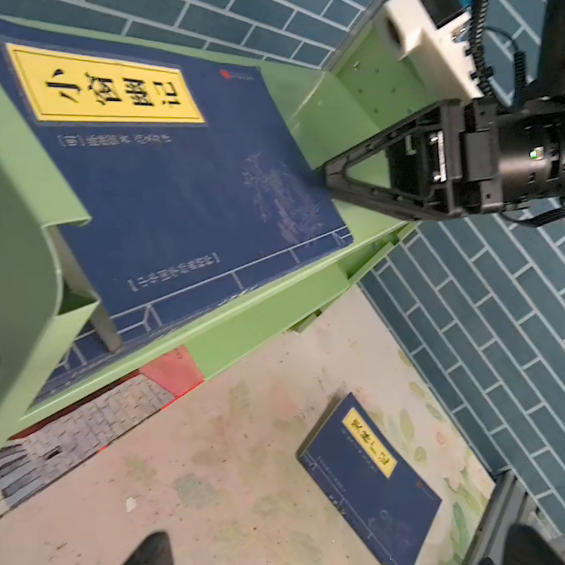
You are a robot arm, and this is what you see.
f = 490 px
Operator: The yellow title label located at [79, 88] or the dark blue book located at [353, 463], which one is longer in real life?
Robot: the dark blue book
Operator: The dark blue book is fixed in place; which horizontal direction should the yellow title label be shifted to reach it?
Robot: right
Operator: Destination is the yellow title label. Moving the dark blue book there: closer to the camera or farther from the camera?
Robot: closer
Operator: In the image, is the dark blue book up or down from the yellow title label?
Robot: down
